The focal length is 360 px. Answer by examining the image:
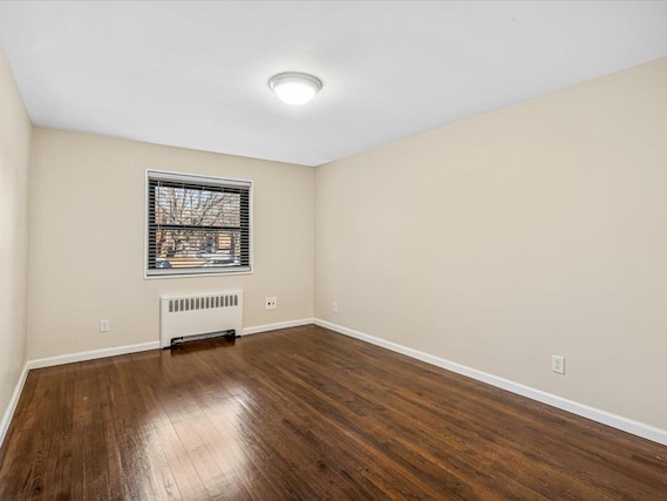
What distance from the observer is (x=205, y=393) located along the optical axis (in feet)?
9.45

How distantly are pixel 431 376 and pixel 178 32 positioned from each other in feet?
10.5

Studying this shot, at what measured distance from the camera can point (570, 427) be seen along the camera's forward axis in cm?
236

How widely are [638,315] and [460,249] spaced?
1.36 m

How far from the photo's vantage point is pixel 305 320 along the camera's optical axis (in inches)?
207

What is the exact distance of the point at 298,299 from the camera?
17.1 feet

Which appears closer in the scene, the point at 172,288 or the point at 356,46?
the point at 356,46

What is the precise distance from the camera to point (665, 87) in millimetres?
2169

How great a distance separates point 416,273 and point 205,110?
2.53 meters

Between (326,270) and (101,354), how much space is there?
9.21 feet

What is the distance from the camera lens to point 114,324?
381 cm

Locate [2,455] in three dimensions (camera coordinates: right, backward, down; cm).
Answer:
(-187, -202, 116)

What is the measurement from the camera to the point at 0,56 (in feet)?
6.69

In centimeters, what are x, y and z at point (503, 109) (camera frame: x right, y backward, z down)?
(141, -297, -117)

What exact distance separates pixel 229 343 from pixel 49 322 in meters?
1.77

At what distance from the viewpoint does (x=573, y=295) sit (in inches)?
101

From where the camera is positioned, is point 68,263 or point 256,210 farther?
point 256,210

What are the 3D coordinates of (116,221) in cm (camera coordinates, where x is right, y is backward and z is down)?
(-233, -382, -31)

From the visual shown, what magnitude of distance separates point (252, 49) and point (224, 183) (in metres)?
2.69

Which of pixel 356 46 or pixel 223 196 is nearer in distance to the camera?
pixel 356 46

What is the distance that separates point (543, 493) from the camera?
5.73 feet

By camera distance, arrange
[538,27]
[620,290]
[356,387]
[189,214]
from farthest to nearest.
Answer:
[189,214]
[356,387]
[620,290]
[538,27]

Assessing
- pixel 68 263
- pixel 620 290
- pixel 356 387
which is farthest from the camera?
pixel 68 263
